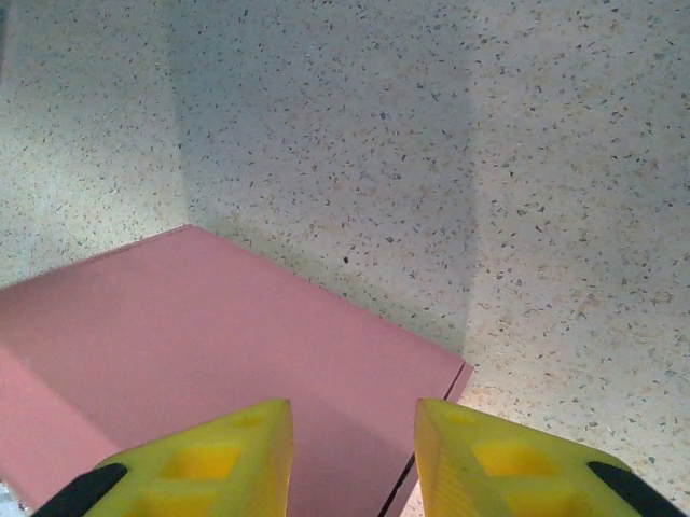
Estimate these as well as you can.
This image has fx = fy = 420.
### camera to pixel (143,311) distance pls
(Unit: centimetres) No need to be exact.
20 centimetres

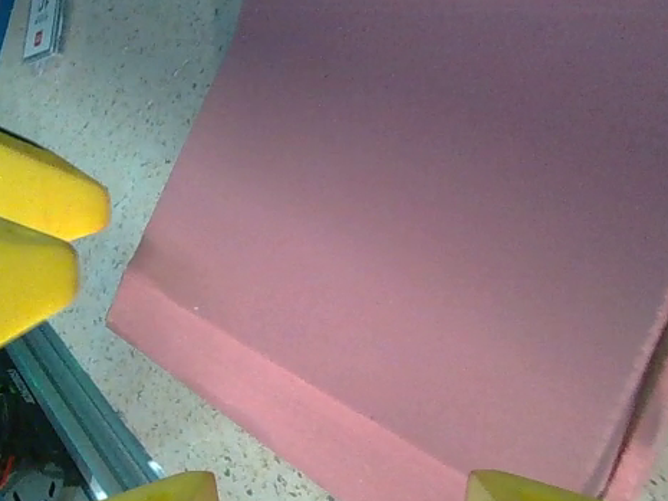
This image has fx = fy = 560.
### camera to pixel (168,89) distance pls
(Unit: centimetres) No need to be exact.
33 centimetres

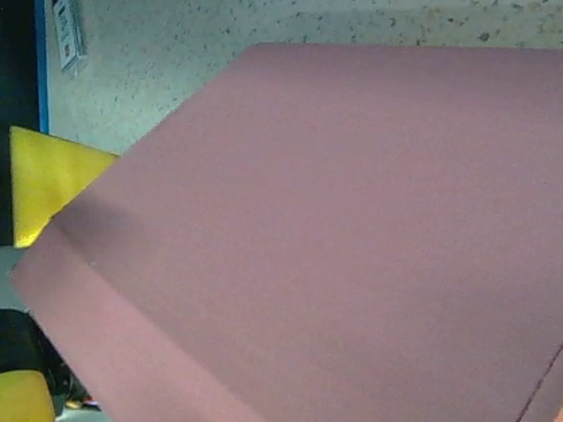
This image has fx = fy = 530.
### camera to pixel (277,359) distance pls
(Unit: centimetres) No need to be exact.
11 centimetres

